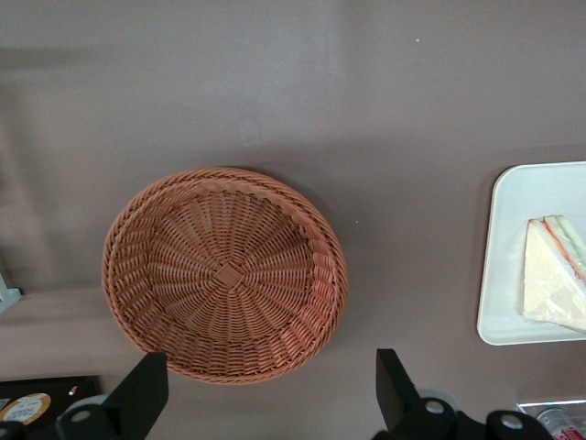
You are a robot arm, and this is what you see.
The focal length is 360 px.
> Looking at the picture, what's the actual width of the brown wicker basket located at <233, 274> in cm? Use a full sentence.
The width across the brown wicker basket located at <233, 274> works out to 29.4 cm.
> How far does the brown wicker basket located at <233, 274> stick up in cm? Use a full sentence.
In this pose, the height of the brown wicker basket located at <233, 274> is 5.9 cm.
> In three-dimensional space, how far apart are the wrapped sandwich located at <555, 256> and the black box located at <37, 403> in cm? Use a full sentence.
The wrapped sandwich located at <555, 256> and the black box located at <37, 403> are 72.3 cm apart.
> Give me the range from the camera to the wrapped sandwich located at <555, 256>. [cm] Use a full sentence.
Looking through the camera, the wrapped sandwich located at <555, 256> is about 45.6 cm away.
